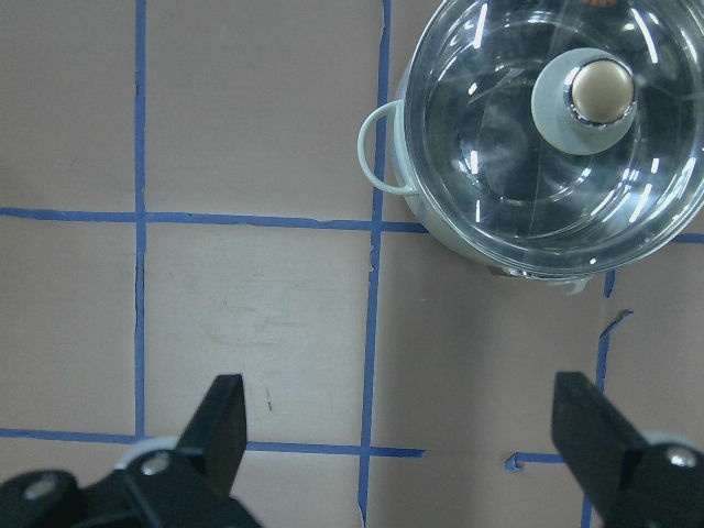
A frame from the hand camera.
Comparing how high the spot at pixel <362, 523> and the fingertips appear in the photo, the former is lower.
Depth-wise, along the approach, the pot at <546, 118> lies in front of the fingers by 8.1 in.
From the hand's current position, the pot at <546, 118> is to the right.
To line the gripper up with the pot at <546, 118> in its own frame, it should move 4.2 in to the right and 3.7 in up.
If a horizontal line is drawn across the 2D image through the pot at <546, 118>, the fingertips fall below it.
